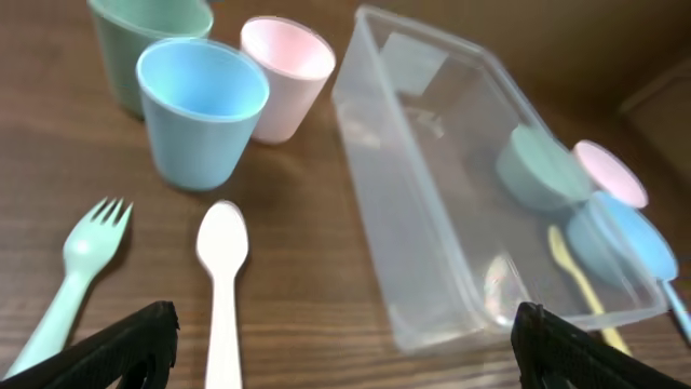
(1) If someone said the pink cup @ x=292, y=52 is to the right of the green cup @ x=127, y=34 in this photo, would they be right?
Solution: Yes
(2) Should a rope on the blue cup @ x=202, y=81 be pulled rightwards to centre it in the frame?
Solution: Yes
